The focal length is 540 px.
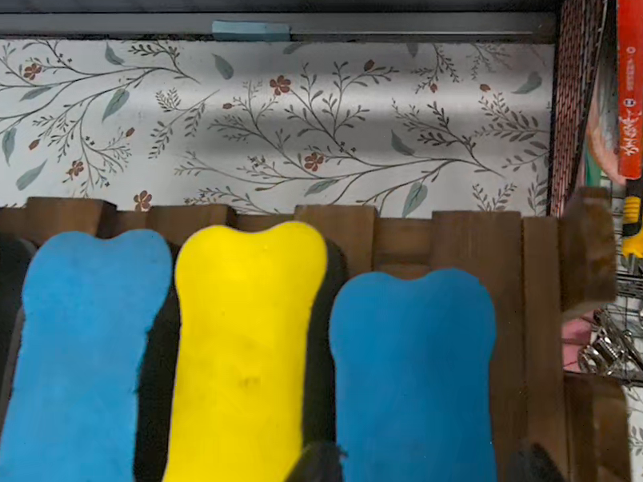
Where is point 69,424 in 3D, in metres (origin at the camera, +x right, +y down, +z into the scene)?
(-0.055, 0.037, 0.143)

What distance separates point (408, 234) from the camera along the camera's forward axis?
0.157 metres

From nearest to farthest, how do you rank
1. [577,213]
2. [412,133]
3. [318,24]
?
[577,213]
[412,133]
[318,24]

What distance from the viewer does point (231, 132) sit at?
0.492 metres

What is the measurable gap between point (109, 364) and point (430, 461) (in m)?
0.078

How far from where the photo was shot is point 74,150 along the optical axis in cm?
52.9

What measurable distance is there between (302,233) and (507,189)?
1.044 ft

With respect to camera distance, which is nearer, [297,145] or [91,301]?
[91,301]

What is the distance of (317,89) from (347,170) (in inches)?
3.08

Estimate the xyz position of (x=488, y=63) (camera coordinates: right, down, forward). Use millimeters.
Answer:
(146, -145, 438)

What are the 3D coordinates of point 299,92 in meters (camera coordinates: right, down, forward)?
(-0.017, -0.126, 0.482)

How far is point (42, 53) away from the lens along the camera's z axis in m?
0.561

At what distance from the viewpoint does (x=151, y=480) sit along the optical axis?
0.457 feet

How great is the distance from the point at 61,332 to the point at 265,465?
59mm

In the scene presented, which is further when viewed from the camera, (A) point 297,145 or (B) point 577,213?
(A) point 297,145

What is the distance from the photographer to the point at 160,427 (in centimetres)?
14.3

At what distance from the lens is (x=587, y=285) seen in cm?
11.1

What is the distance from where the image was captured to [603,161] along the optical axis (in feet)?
1.059

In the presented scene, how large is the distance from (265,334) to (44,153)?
472 millimetres

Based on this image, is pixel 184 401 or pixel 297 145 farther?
pixel 297 145

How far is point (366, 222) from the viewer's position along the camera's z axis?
0.510ft

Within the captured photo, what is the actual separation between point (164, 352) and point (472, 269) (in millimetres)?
80

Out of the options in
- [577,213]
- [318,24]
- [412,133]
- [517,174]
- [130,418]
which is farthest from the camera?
[318,24]
